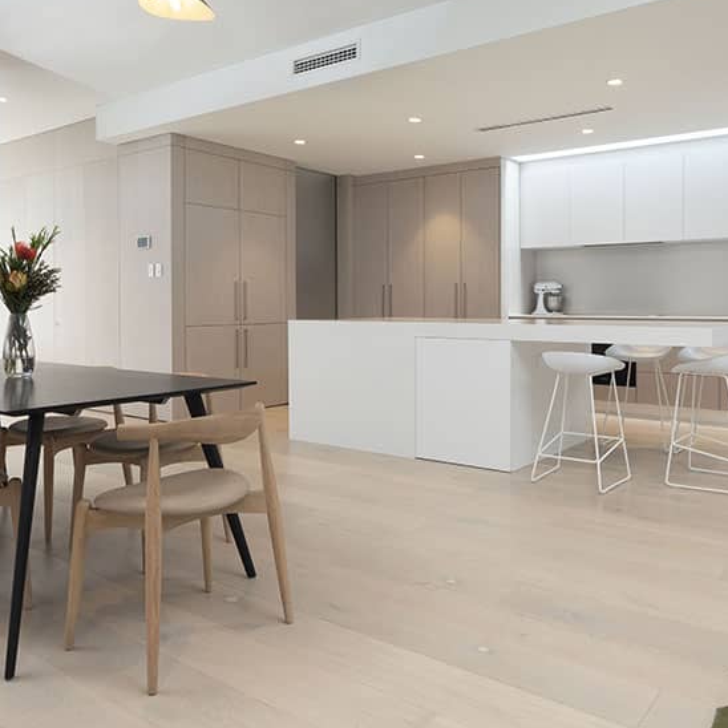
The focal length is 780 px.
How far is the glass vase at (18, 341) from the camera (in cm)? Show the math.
Edges: (18, 313), (18, 377)
Actual size ≈ 24.9 cm
Size in the image = 377 − 313 = 64 px
Depth = focal length × actual size ÷ size in the image = 780 × 24.9 ÷ 64 = 303.5 cm
